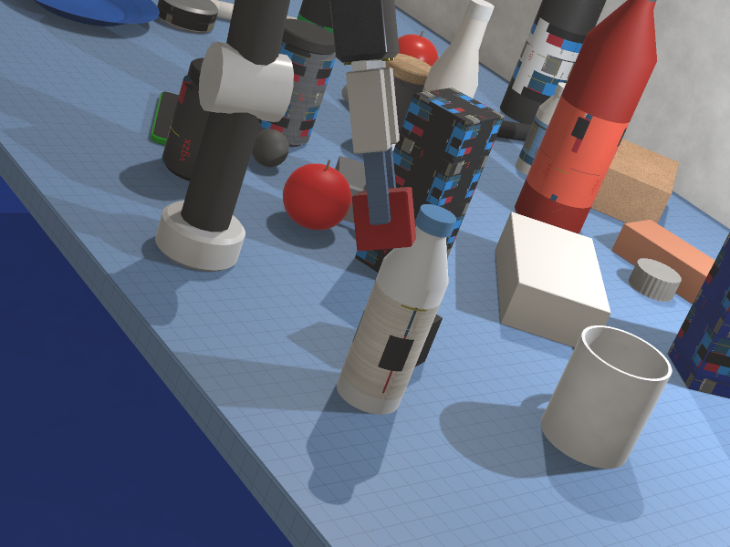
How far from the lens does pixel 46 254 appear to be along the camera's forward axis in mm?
2910

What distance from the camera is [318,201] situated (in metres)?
1.234

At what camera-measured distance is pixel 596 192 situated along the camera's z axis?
58.45 inches

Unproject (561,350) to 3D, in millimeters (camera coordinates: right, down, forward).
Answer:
(197, 77, 1215)

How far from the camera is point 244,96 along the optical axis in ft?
3.433

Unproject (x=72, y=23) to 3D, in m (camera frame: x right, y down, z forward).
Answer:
(-0.383, -0.328, 1.592)

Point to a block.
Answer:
(389, 232)

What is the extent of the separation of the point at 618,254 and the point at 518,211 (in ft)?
0.437

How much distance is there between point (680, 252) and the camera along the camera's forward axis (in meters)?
1.455

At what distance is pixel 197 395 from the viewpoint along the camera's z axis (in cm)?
95.6

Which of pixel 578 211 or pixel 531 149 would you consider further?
pixel 531 149

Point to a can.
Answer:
(189, 15)

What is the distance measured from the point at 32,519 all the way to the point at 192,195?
120.0 centimetres

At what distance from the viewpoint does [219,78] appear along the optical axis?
3.403 feet

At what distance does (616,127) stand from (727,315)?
32.7 cm

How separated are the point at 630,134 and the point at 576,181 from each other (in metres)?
0.432

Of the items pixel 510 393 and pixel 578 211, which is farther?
pixel 578 211

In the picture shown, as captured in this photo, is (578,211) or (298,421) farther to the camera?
(578,211)

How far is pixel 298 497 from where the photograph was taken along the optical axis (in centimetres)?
87.3
